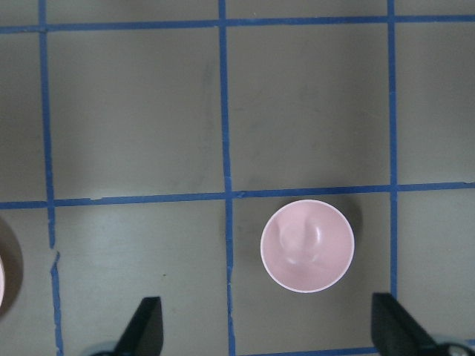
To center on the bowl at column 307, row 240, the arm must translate right.
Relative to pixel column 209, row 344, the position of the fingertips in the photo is higher.
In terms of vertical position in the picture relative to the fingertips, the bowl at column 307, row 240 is further up.
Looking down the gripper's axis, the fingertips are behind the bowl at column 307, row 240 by 12.9 in.
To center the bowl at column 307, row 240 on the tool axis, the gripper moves 3.3 in right and 2.5 in down.
